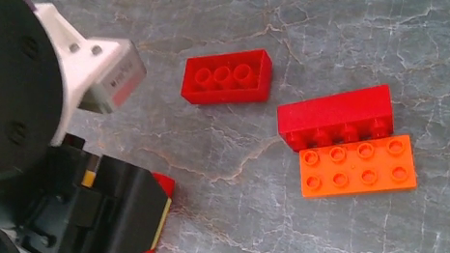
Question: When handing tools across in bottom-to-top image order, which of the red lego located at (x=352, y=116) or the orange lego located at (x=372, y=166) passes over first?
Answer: The orange lego.

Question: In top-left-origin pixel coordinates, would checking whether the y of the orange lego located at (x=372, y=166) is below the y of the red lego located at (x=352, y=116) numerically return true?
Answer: No.

